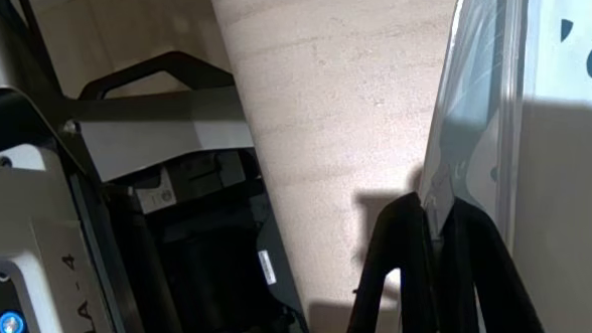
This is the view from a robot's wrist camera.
Question: Can you tell me which is farther away, point (297, 96) or point (80, 223)?
Answer: point (80, 223)

Question: Estimate depth: point (161, 40). (in m)
Answer: approx. 1.182 metres

Question: Depth to point (337, 165), please. (in m)
Answer: approx. 0.258 metres

Question: Is the separation between point (414, 0) and the camera under 0.3 metres? Answer yes or no.
Answer: yes

Question: Determine whether point (100, 224) is positioned at a distance of less than 0.19 metres from the camera. Answer yes or no.
Answer: no

Question: i need the depth for point (94, 123)
(in m)
Answer: approx. 0.880 metres

Question: Could you tell me how far apart point (297, 96) and point (161, 40) really are in m?
Answer: approx. 0.961 metres

